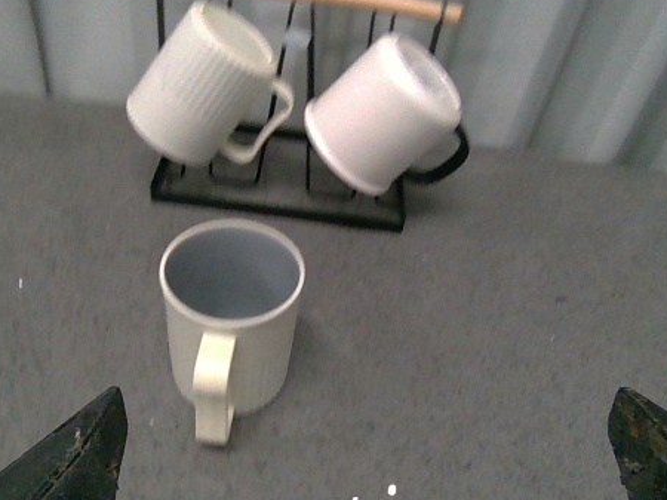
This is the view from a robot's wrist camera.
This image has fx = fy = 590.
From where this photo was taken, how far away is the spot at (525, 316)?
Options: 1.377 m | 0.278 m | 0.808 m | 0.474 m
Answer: 0.474 m
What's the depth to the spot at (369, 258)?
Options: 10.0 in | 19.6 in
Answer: 19.6 in
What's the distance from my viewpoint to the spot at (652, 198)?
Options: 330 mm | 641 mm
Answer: 641 mm
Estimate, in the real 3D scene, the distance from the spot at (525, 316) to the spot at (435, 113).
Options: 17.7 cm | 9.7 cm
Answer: 17.7 cm
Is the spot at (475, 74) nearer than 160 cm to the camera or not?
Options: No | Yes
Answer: Yes
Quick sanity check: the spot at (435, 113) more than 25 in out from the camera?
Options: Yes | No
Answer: No
